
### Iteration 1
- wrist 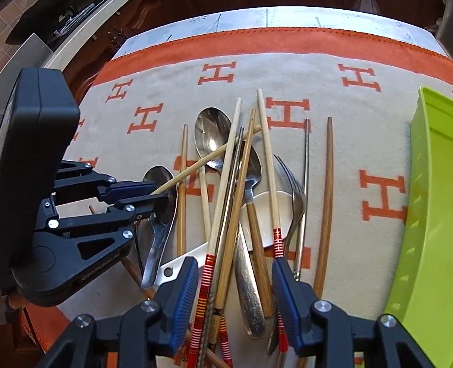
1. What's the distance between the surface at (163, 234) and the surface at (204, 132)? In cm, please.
I get 10.1 centimeters.
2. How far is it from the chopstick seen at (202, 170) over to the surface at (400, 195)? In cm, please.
Close to 18.3 centimeters.
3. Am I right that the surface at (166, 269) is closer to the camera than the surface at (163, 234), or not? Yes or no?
Yes
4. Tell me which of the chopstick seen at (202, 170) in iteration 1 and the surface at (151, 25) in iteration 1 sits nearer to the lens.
I'd say the chopstick seen at (202, 170) in iteration 1.

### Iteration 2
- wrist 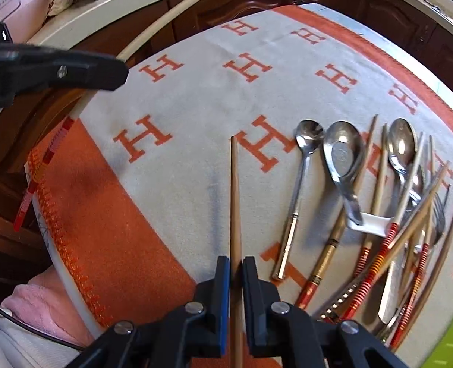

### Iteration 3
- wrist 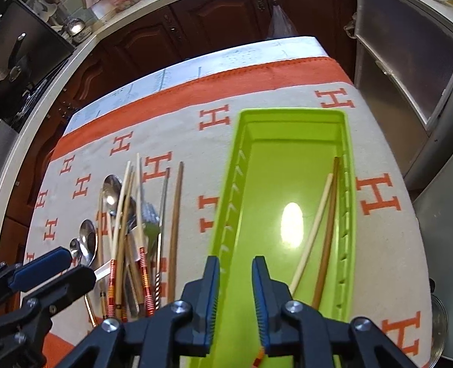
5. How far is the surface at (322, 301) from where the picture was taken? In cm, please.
The surface at (322, 301) sits about 17.1 centimeters away.
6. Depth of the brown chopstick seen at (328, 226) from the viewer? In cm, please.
Its depth is about 20.1 centimeters.
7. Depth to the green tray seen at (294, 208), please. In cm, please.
The camera is 22.4 centimeters from the green tray seen at (294, 208).

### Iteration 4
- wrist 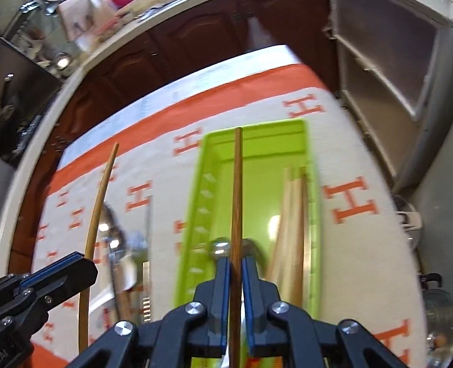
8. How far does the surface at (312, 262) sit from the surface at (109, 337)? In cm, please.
My estimate is 15.6 centimeters.
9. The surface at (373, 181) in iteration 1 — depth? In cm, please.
Approximately 16.7 centimeters.
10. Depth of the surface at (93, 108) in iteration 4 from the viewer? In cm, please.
Roughly 85.8 centimeters.
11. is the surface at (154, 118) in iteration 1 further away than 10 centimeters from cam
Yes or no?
Yes
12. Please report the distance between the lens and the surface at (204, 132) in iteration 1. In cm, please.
I'd estimate 21.4 centimeters.
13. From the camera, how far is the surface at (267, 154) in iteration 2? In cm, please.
About 19.3 centimeters from the camera.
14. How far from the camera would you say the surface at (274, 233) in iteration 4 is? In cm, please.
Somewhere near 21.8 centimeters.
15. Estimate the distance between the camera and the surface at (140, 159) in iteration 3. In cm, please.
The depth is 33.3 centimeters.
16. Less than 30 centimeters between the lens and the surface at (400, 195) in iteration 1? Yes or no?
Yes
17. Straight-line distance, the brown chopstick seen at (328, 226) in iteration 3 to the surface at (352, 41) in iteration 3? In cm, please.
About 101.9 centimeters, straight-line.
